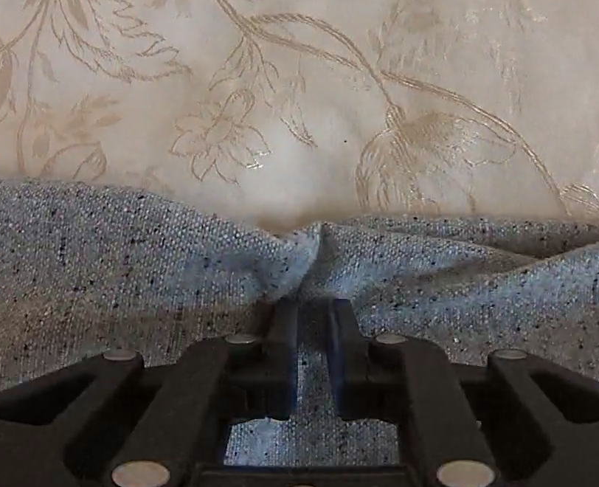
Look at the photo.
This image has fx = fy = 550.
The grey pants @ (4, 294) is how far from the camera? I need it in centimetres. Just the number.
Answer:
14.5
If you measured from the camera, would the surface at (6, 271) or the surface at (537, 434) be closer?
Answer:
surface at (537, 434)
The grey pants @ (4, 294) and the surface at (427, 423): distance? I need it in centimetres. Just the number.
Answer:
12.6
Report the depth value at the surface at (286, 294). I need it in centimetres. Just the number.
Answer:
14.0
The surface at (427, 423) — depth? I need it in centimetres. Just the number.
Answer:
7.5
Is the separation between the surface at (277, 181) and the camera under 40 cm?
Answer:
yes
For the surface at (581, 74) and the surface at (453, 254), which is farther from the camera?
Answer:
surface at (581, 74)
